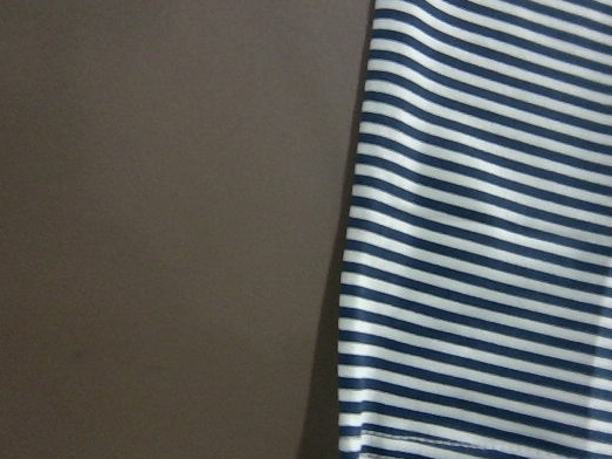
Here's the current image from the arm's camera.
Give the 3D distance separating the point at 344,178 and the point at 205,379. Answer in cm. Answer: approx 7.6 cm
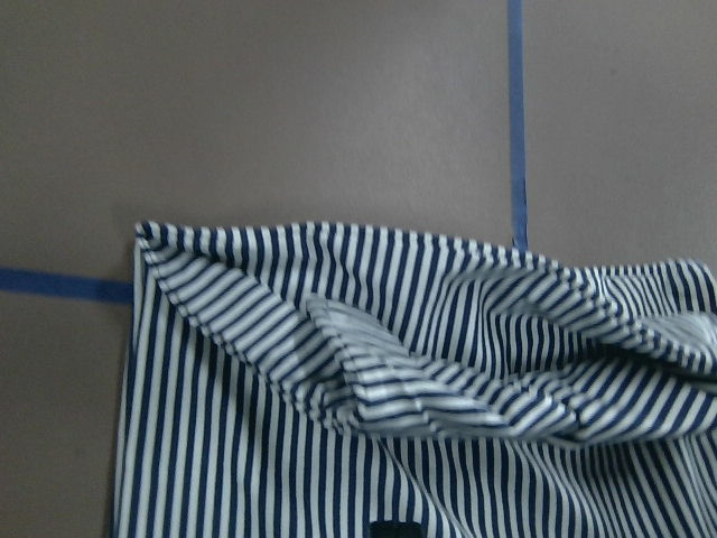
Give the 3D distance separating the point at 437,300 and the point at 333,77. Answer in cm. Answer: approx 13.0 cm
